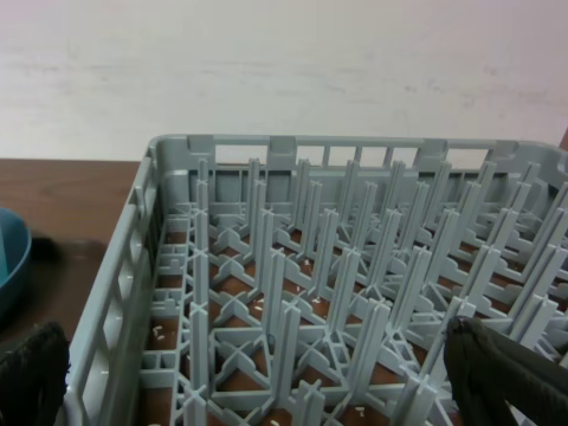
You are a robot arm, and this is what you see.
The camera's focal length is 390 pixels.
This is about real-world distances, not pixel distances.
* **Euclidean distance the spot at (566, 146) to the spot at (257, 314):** 23.0 inches
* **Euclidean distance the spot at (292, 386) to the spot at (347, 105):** 17.0 inches
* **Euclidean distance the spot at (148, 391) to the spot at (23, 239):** 7.4 inches
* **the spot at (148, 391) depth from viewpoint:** 10.2 inches
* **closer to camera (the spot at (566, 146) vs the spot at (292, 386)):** The spot at (292, 386)
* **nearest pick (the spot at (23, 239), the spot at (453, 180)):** The spot at (23, 239)
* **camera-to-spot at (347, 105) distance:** 23.1 inches
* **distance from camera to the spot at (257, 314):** 13.1 inches
